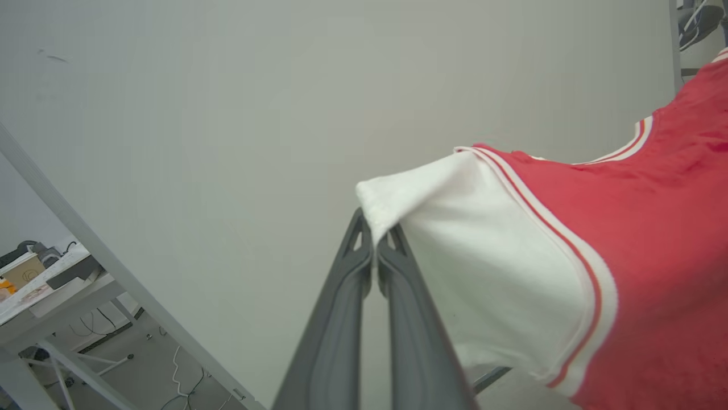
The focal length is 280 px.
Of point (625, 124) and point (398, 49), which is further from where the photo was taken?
point (625, 124)

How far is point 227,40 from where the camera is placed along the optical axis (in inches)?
13.39

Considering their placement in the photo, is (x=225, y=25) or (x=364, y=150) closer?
(x=225, y=25)

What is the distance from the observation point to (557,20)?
1.483 feet

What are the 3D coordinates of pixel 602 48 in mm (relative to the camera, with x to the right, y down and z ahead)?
(439, -272, 487)

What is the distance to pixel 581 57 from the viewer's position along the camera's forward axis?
48.5 cm

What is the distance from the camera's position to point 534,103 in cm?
49.3

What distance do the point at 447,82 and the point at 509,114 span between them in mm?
139

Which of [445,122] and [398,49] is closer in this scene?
[398,49]

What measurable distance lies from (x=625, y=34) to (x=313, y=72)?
583mm

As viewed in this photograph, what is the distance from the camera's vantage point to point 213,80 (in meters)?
0.35

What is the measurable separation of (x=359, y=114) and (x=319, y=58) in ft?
0.31

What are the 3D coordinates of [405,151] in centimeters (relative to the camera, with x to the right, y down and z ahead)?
(7.0, -7.3, 45.4)

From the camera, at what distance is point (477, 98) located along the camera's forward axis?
46.4 cm

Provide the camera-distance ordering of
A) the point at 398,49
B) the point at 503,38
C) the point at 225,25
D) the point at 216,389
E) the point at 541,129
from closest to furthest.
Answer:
the point at 225,25 < the point at 398,49 < the point at 503,38 < the point at 541,129 < the point at 216,389

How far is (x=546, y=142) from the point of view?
20.60 inches

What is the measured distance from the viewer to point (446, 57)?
0.43m

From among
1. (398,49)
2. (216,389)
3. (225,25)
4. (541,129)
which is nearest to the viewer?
(225,25)

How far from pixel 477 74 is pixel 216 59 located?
1.274ft

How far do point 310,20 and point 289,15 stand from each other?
2.7 centimetres

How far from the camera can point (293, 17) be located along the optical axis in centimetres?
35.4

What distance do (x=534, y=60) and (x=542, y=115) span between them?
9.9cm

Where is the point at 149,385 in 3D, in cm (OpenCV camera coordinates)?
(-103.2, 91.9, 128.7)
